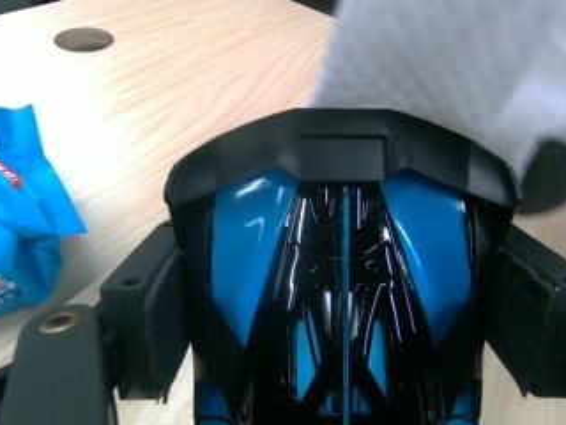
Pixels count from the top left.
Prompt: How far is the spot at 82,73 from me, looking through this camera?
Response: 0.319 m

Prompt: How far is the spot at 474,23 from me, looking through this camera?
Response: 0.075 m

Prompt: How far is the spot at 91,142 from me, looking through this camera?
Response: 0.264 m

Prompt: How far is the spot at 561,154 from me, looking through this camera?
Response: 0.079 m

Prompt: How far is the spot at 2,303 from me, looking through this camera?
Response: 0.165 m

Prompt: How far is the spot at 55,160 from me, looking through this camera?
Response: 0.249 m

Prompt: Distance, the spot at 561,154 to the spot at 474,23?
Response: 0.033 m

